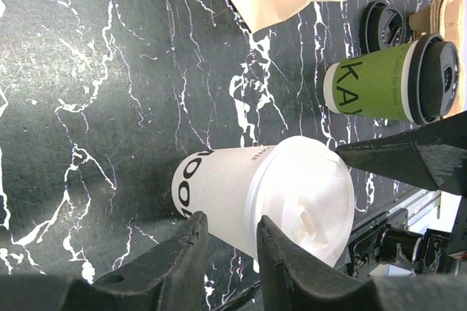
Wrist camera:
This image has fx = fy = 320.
The lateral correction needed for the white cup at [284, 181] is to the right.
The gripper's remaining advance to be level with the white cup is 33 mm.
